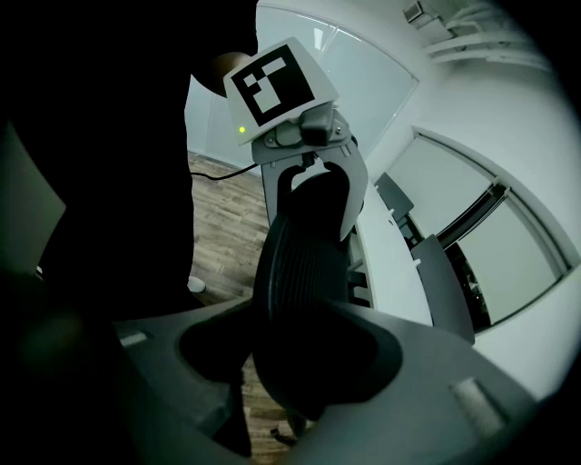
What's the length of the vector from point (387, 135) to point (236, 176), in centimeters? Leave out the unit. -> 227.4
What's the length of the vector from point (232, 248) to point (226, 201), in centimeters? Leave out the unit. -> 66.3
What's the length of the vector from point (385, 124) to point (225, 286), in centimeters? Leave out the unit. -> 264.5
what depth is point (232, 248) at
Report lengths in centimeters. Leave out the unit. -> 124.2
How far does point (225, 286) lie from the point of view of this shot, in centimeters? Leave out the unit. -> 101.5
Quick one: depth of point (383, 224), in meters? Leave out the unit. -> 1.045
